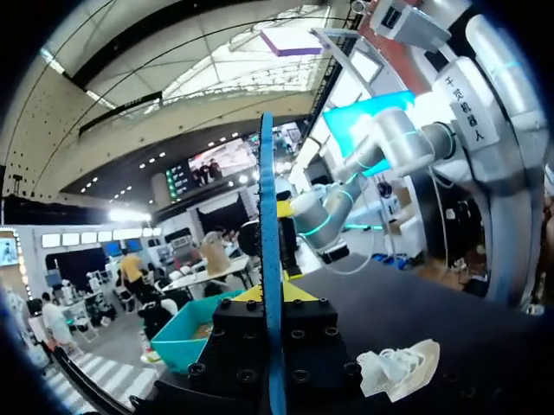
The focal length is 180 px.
The estimated depth of the spot at (223, 209) from the camera is 6.22 metres.
Measured point to point, the spot at (204, 105) and the spot at (223, 209) are 3.58 metres apart.
Between the spot at (251, 96) and the spot at (225, 207), the one lying at greater depth is the spot at (225, 207).
Ranking the spot at (204, 105) and the spot at (237, 58) by depth, the farther comes out as the spot at (204, 105).
The actual distance between the spot at (225, 207) and the spot at (375, 291) is close to 6.06 metres.
The distance between the camera and the spot at (375, 291) comes out to 0.56 metres.
